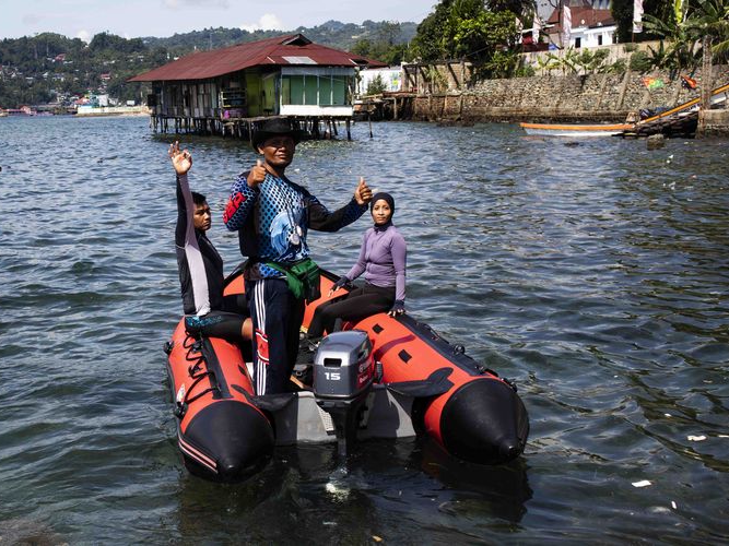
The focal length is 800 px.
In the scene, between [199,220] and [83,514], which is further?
[199,220]

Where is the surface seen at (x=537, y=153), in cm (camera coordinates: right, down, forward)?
(702, -486, 3270)

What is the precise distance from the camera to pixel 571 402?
24.8 feet

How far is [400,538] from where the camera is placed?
5.20m

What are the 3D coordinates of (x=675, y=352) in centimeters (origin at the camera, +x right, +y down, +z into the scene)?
(338, 86, 876)

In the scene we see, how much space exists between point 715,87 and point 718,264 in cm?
2978

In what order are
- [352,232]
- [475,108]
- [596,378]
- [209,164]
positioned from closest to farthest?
[596,378]
[352,232]
[209,164]
[475,108]

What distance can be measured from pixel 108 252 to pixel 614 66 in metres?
42.1

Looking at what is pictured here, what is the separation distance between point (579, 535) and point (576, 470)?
1008 mm

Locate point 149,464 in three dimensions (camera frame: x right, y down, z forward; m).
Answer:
(-1.76, 1.57, 6.56)

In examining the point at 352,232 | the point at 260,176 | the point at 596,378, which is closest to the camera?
the point at 260,176

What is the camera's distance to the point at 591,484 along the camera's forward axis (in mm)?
5968

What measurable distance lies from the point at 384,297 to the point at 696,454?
119 inches

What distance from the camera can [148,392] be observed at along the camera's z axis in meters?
8.14

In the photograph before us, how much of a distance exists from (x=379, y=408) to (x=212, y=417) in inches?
53.7

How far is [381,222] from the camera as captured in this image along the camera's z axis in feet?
25.4

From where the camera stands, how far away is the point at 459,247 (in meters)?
14.7

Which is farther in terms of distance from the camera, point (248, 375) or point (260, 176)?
point (248, 375)

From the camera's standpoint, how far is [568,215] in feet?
57.9

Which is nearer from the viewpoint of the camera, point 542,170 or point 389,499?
point 389,499

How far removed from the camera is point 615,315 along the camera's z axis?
1014 centimetres

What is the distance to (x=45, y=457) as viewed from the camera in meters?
6.76

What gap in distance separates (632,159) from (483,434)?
24933 millimetres
